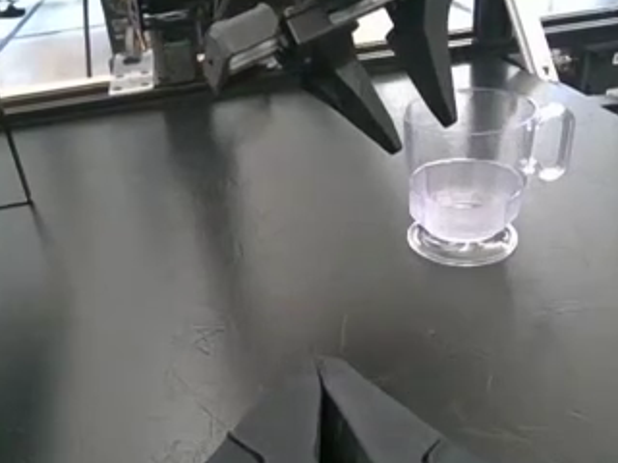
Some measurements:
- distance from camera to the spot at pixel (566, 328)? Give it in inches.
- The camera is 12.9 in from the spot at pixel (566, 328).
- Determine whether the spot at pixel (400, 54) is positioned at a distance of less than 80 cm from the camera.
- Yes
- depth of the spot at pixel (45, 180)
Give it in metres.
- The camera is 0.549 m from the spot at pixel (45, 180).
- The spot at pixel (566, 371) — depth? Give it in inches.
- 11.8 in from the camera.
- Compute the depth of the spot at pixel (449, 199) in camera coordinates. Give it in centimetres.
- Approximately 36.3 cm.
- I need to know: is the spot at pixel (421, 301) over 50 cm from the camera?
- No
